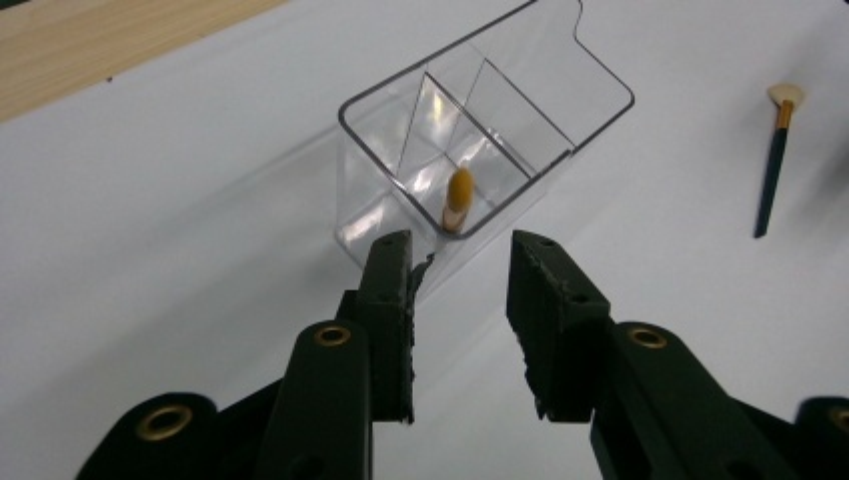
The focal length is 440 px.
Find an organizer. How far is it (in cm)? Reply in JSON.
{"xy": [493, 109], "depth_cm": 20.8}
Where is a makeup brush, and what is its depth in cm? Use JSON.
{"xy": [785, 95], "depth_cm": 35.3}
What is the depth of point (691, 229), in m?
0.28
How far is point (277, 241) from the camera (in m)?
0.23
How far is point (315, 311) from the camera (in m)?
0.22
